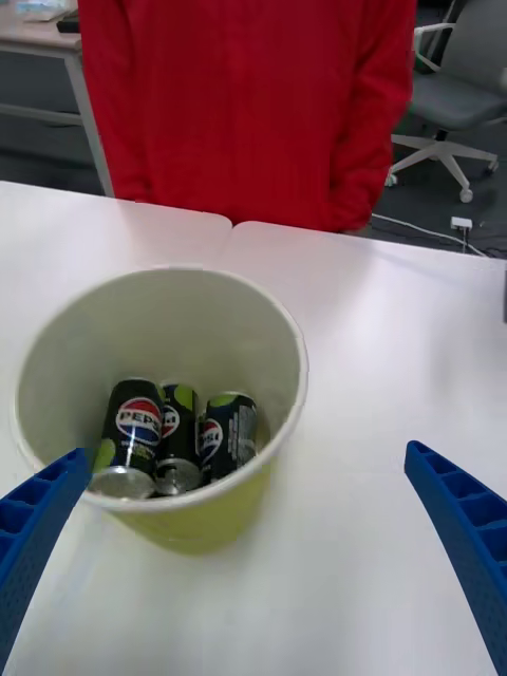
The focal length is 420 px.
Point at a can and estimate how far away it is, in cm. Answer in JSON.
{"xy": [227, 437], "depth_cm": 36.6}
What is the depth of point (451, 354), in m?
0.577
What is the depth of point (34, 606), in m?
0.390
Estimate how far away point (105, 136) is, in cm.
74.8
